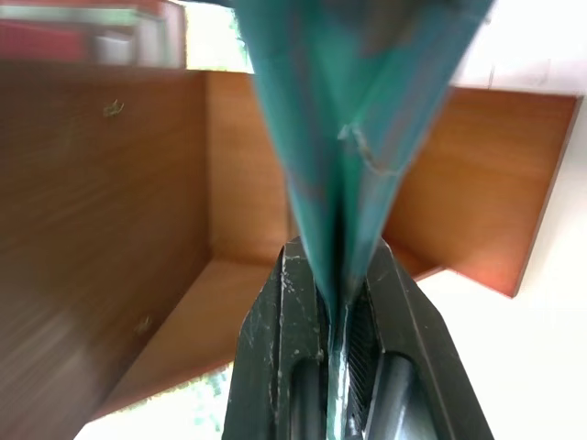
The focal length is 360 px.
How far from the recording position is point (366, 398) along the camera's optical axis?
0.213 feet

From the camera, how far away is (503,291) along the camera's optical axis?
333 millimetres

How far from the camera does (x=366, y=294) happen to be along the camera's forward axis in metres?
0.068

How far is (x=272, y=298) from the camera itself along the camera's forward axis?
2.67 inches

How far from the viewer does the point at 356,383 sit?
67 millimetres

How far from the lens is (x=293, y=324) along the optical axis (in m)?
0.063

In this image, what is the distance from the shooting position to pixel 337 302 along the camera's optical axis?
2.79 inches

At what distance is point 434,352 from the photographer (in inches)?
2.34

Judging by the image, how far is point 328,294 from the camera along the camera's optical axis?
0.230 ft

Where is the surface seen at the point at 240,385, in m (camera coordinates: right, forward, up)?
(-0.009, 0.058, -0.027)
